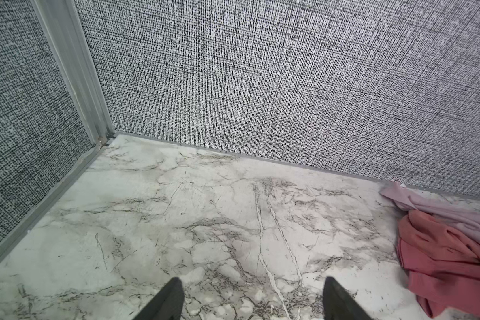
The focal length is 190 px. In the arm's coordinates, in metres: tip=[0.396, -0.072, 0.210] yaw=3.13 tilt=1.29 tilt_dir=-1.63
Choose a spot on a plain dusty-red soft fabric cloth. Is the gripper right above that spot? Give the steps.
Plain dusty-red soft fabric cloth: at (478, 289)
Going straight down, the gripper lands: below the image
Gap right in the image ≈ 0.407 m
Gap up in the image ≈ 0.078 m
Image right, in the arm's axes = (cos(yaw), sin(yaw)) = (cos(3.13), sin(3.13)) = (-1.000, 0.012)
Image up, in the arm's axes = (-sin(yaw), cos(yaw)) = (-0.012, -1.000)
Move = gap right × image right + gap up × image up = 0.407 × (-1.000, 0.012) + 0.078 × (-0.012, -1.000) = (-0.408, -0.073) m
Target = tip + move = (0.396, -0.072) + (-0.408, -0.073) = (-0.012, -0.145) m
Length of the move = √((-0.408)² + (-0.073)²) = 0.414 m
Lined up (within 0.02 m)? 0.414 ≥ 0.02, so no
